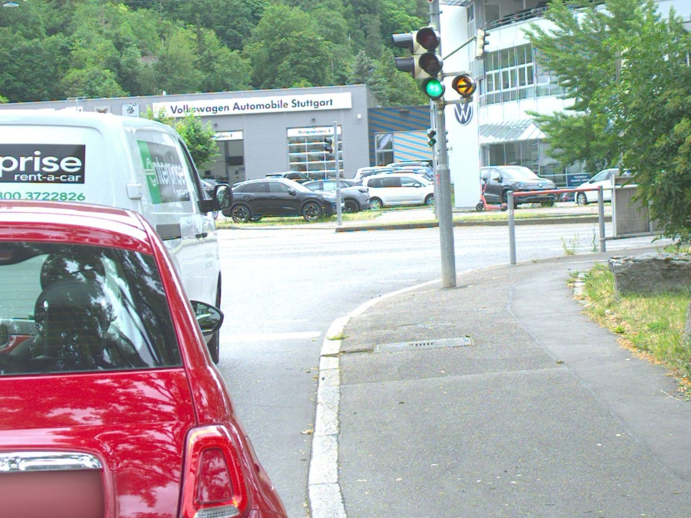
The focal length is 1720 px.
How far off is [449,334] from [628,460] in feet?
18.7

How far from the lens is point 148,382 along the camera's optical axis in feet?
14.0

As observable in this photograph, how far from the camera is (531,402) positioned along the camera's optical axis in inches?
407

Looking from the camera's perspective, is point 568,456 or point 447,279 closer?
point 568,456

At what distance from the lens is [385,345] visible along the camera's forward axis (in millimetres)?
14119

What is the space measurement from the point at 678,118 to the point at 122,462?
14.8 metres

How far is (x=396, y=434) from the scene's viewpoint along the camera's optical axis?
31.7 feet

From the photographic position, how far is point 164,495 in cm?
413

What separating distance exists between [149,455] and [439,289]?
53.8ft

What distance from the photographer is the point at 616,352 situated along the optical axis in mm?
12536

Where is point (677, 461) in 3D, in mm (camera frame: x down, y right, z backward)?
(996, 1644, -8557)

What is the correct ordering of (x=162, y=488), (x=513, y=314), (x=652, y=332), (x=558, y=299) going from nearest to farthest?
1. (x=162, y=488)
2. (x=652, y=332)
3. (x=513, y=314)
4. (x=558, y=299)

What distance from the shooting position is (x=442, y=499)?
7.87m

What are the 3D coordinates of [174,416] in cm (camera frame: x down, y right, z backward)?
(39, -43, -429)

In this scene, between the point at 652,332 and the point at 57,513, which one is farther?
the point at 652,332

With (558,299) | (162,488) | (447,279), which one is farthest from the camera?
(447,279)

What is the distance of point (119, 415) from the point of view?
4253 millimetres

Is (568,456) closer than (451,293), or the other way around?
(568,456)

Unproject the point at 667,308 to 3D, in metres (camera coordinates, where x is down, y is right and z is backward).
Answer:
(0.42, 2.73, -14.63)

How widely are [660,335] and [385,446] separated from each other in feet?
14.6

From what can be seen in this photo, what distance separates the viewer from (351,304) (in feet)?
63.2

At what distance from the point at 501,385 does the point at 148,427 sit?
282 inches

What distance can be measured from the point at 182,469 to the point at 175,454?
0.05m
